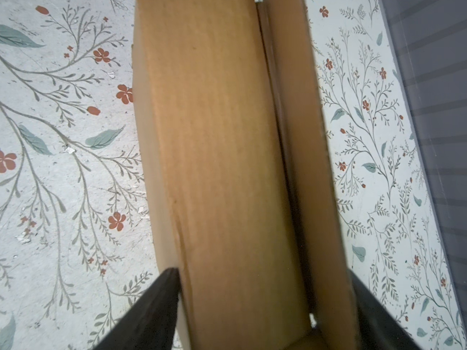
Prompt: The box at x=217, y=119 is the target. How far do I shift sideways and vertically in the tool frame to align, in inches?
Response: left: 0.6 inches and up: 2.1 inches

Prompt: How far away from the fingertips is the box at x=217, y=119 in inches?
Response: approx. 2.4 inches

